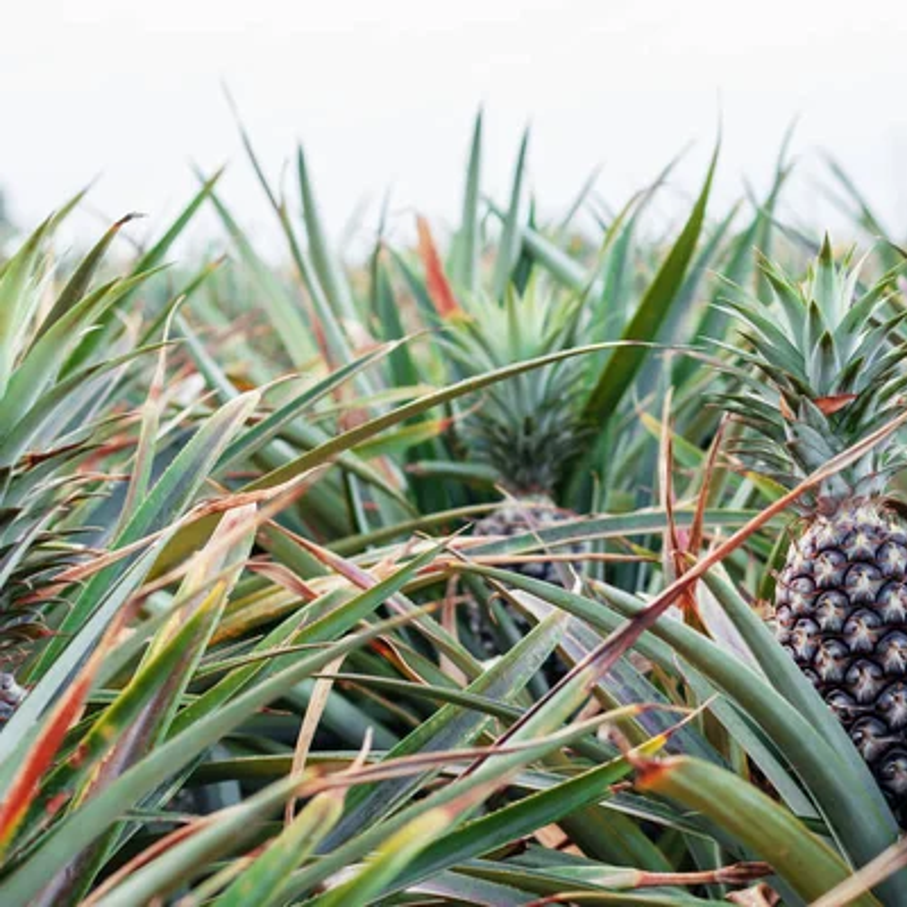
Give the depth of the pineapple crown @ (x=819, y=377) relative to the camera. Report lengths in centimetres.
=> 108.7
